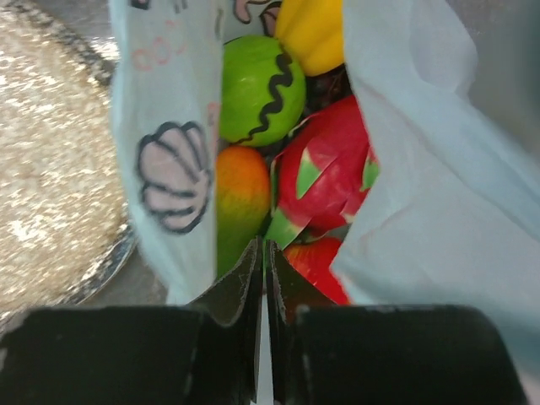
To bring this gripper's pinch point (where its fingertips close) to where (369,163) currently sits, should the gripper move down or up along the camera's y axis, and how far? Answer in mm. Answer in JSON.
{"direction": "up", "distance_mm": 50}

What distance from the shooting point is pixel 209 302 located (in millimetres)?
81

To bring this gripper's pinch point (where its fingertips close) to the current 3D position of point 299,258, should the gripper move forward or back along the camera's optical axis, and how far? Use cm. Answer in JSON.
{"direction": "forward", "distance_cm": 12.2}

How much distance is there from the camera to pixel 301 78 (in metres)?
0.252

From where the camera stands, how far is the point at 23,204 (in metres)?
0.267

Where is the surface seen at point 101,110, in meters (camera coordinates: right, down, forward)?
(-0.135, -0.075, 0.266)

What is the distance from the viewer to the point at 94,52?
249mm

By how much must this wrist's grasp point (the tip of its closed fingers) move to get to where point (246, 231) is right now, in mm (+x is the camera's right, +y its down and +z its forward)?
(-16, 3, 126)

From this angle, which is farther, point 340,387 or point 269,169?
point 269,169

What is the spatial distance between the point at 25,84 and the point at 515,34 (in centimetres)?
47.9

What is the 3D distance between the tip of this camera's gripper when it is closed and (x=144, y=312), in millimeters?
115

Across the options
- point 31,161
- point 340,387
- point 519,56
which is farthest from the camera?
point 519,56

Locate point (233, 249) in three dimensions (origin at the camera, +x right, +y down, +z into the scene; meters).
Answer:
(-0.029, 0.038, 0.273)

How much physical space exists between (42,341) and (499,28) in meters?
0.465

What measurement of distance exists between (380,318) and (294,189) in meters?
0.223

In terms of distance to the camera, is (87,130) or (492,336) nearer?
(492,336)

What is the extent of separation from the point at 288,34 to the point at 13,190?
0.253 metres

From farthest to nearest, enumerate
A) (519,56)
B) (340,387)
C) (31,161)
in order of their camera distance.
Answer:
(519,56)
(31,161)
(340,387)

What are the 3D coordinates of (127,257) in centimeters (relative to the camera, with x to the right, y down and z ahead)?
(-12.2, 4.7, 28.5)

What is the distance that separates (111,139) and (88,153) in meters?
0.022

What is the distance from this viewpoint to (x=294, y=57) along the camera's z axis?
0.837ft

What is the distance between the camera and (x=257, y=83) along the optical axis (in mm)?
236

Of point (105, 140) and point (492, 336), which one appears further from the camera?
point (105, 140)

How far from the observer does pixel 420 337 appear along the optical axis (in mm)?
33

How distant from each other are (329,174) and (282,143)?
62 mm

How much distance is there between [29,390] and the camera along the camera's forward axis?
30mm

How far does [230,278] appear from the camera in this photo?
0.325ft
